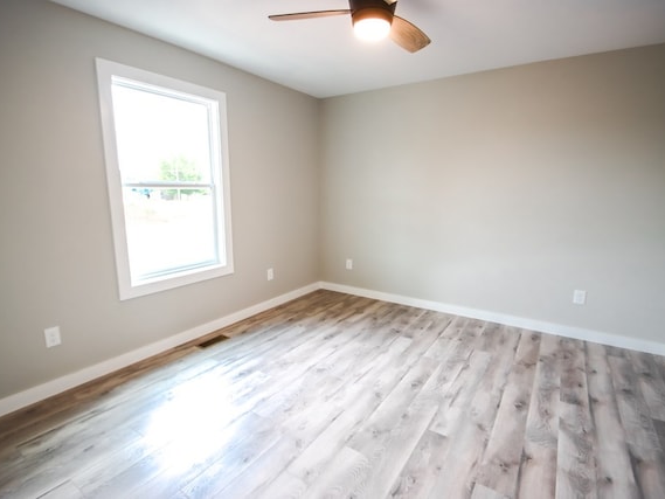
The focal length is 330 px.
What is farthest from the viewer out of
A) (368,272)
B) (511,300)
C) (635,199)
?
(368,272)

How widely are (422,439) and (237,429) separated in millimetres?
1043

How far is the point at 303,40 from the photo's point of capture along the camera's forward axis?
2.54 metres

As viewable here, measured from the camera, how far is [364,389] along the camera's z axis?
2298mm

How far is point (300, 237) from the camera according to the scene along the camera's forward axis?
14.0 feet

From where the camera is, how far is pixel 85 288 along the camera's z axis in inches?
93.8

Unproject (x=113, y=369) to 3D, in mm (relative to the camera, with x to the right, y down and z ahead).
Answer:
(-1621, 897, 2555)

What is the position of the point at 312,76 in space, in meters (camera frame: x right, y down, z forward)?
(-0.19, -1.75, 3.40)

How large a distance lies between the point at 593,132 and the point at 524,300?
161 cm

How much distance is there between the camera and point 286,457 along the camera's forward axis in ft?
5.64

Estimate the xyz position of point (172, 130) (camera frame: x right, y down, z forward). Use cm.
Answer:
(-134, -100, 286)

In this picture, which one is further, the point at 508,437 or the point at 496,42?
the point at 496,42

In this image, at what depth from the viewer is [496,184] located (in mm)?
3252

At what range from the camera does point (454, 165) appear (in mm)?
3463

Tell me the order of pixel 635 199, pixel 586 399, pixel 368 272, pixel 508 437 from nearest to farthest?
pixel 508 437 → pixel 586 399 → pixel 635 199 → pixel 368 272

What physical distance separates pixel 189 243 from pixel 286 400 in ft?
5.59

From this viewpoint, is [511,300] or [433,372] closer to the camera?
[433,372]

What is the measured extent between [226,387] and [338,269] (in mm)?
2418

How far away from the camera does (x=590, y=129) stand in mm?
2767

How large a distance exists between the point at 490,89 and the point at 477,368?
2567 millimetres

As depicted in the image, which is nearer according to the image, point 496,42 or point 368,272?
point 496,42

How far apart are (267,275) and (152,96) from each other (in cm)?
199

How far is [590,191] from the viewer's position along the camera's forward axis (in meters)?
2.82
